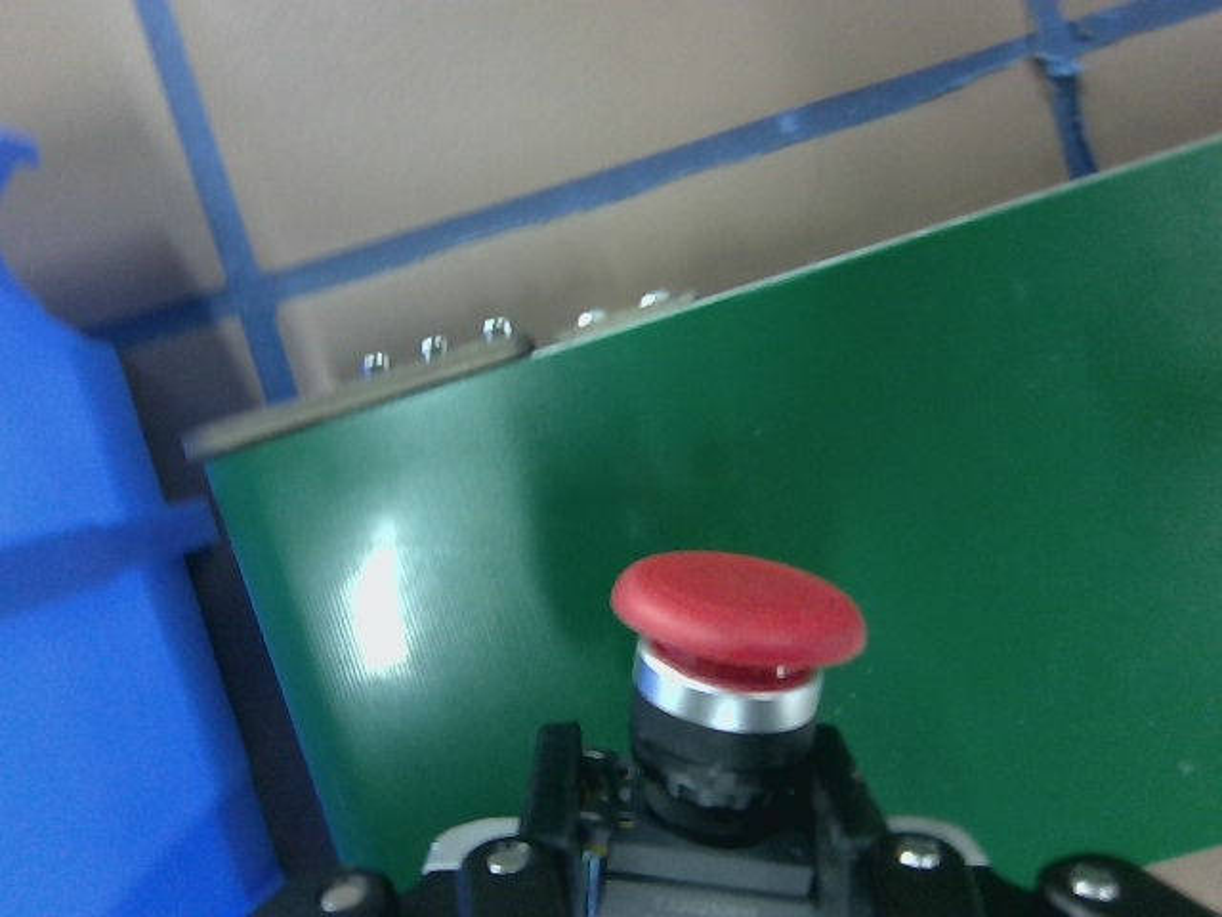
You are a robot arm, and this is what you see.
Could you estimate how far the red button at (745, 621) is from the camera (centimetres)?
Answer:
~13.3 cm.
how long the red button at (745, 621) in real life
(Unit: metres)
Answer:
~0.040 m.
